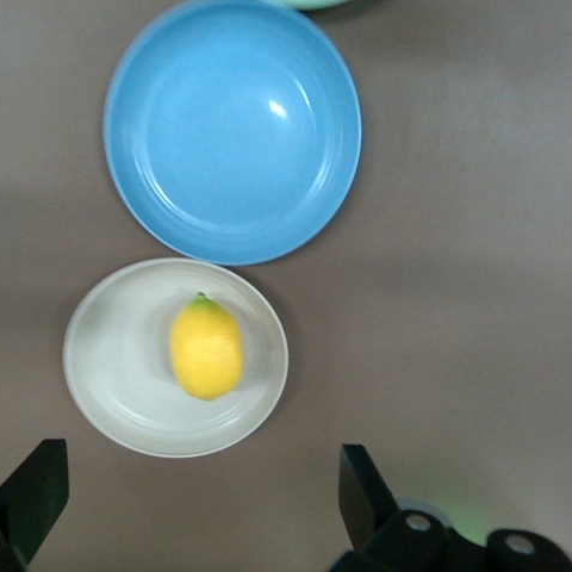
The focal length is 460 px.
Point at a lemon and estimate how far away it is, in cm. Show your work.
Pixel: (204, 336)
Edges: (206, 297), (206, 399)
Size in pixels = 399 - 297 = 102 px
Actual size ~ 8.4 cm
Distance = focal length * actual size / size in pixels = 460 * 8.4 / 102 = 37.9 cm
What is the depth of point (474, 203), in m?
0.405
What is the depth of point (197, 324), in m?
0.370
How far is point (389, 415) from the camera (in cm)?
47.0
